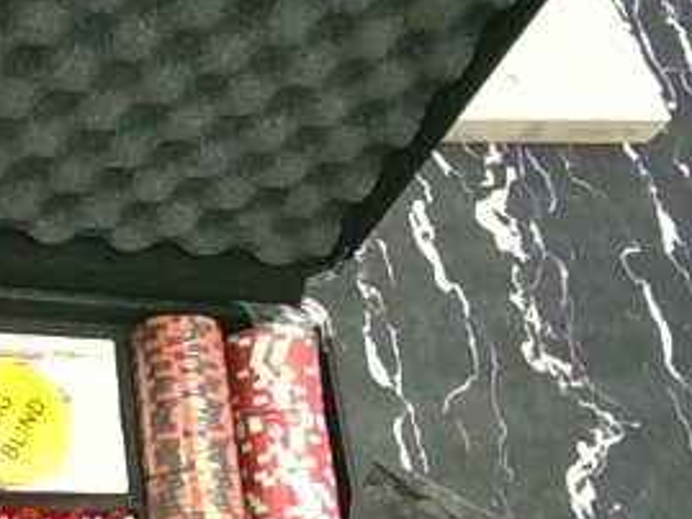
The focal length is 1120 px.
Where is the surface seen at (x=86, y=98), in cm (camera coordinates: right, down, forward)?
(-9.3, -5.9, 39.8)

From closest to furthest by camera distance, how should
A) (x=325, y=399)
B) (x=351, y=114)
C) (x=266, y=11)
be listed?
1. (x=266, y=11)
2. (x=351, y=114)
3. (x=325, y=399)

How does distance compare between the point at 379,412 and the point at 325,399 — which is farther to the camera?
the point at 379,412

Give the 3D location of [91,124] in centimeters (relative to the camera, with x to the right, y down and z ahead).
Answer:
(-9.2, -5.0, 40.2)

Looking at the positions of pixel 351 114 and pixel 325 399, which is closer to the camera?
pixel 351 114

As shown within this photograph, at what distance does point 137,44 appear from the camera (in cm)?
38.3

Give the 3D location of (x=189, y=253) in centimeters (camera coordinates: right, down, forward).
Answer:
(-6.7, -0.3, 47.9)

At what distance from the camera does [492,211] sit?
654mm

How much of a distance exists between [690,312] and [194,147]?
1.218ft

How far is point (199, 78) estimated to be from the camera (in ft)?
1.344

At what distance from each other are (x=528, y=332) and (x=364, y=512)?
49.0cm

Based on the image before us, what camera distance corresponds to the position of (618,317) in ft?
2.202

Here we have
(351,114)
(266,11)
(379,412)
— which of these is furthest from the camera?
(379,412)

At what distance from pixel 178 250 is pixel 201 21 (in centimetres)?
12.1

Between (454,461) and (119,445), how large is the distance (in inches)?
7.42

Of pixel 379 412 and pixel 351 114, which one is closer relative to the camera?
pixel 351 114

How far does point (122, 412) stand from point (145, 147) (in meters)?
0.108

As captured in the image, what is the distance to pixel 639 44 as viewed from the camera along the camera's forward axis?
2.601 ft

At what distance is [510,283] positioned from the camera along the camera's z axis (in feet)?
2.093

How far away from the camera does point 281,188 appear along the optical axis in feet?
1.555

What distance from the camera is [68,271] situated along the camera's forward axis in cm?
44.4

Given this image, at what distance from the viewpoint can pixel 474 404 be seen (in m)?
0.586

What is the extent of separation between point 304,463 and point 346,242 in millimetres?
100
